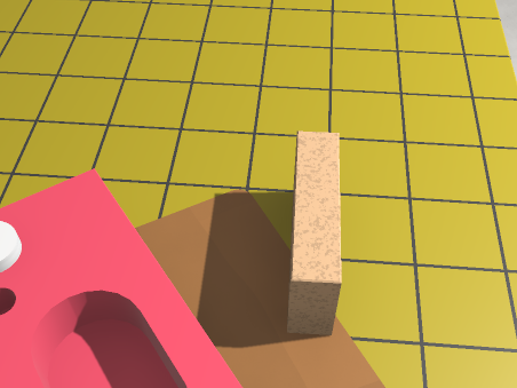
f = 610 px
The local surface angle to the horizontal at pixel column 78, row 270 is 0 deg.
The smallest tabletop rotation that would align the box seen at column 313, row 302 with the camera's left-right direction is 86 deg.
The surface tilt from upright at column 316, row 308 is 0 deg.
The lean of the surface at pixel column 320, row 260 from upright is 90 deg.
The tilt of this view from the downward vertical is 42 deg.
